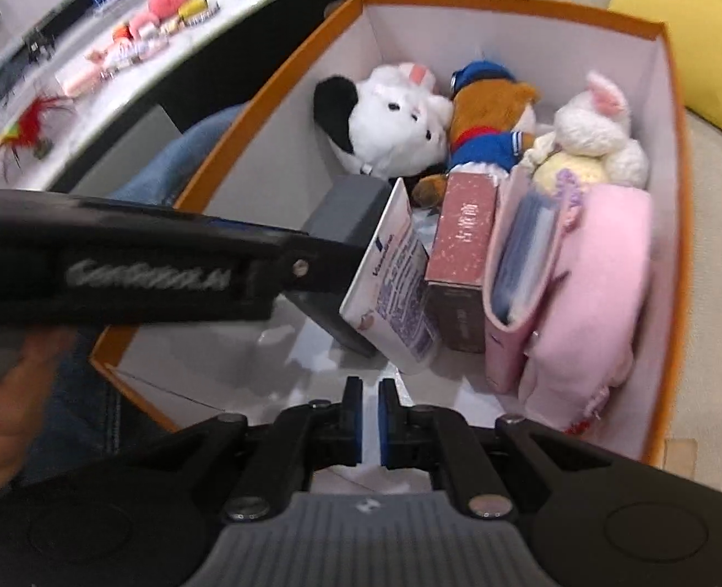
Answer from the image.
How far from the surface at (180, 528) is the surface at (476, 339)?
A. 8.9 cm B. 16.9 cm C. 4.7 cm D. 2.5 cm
B
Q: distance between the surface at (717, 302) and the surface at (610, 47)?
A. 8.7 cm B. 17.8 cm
B
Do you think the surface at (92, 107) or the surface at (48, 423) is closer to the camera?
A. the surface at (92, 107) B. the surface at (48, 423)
B
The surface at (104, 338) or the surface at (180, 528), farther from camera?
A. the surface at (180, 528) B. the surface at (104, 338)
B
